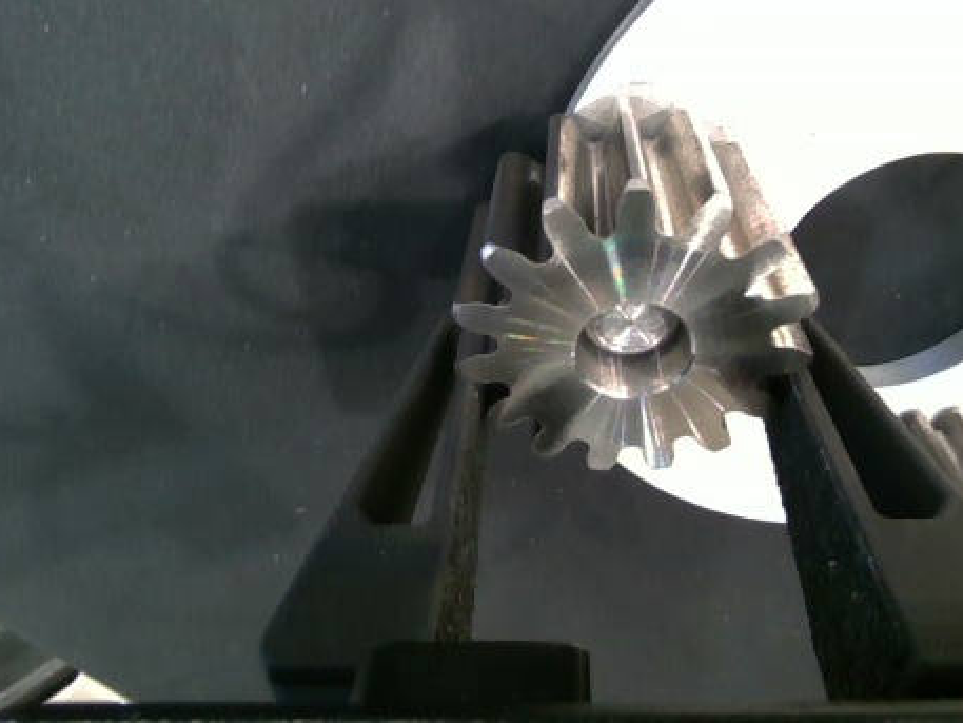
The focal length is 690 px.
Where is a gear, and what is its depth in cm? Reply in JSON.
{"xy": [641, 329], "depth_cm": 10.1}
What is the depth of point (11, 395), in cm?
15.6
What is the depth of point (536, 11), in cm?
10.8
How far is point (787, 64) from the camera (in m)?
0.104
